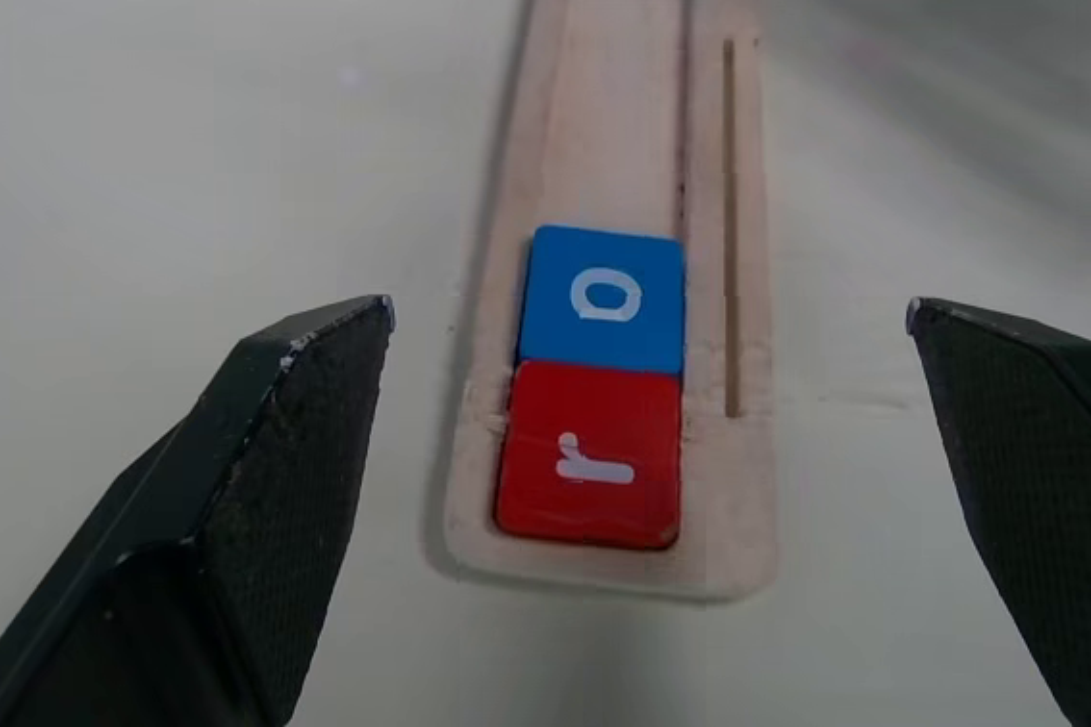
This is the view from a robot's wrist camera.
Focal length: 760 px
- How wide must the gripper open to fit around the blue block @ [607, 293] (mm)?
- About 31 millimetres.
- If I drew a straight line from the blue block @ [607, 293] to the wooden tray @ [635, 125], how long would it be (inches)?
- About 2.0 inches.
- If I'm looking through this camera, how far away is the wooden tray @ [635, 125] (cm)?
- About 18.1 centimetres.
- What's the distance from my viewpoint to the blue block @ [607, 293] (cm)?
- About 15.0 centimetres.
